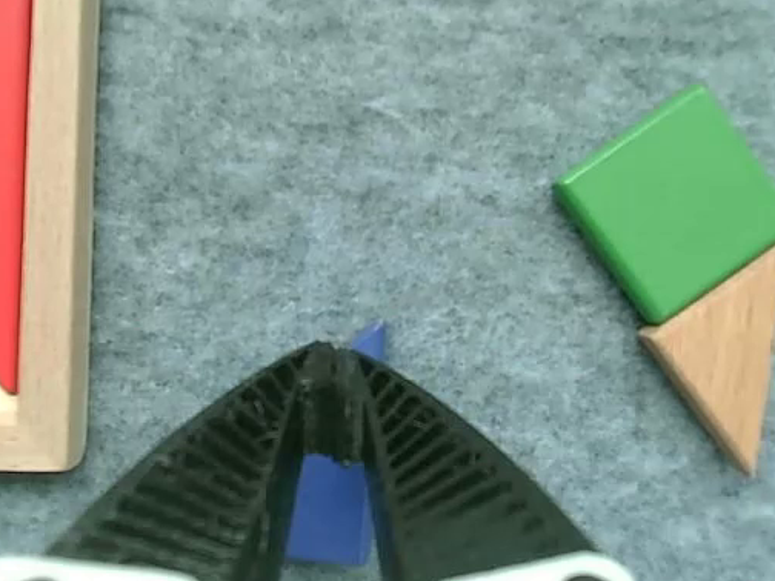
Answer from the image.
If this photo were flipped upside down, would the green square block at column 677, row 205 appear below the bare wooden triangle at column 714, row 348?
yes
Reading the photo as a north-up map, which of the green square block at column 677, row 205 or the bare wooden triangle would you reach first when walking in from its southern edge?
the bare wooden triangle
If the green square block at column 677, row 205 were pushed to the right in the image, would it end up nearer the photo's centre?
no
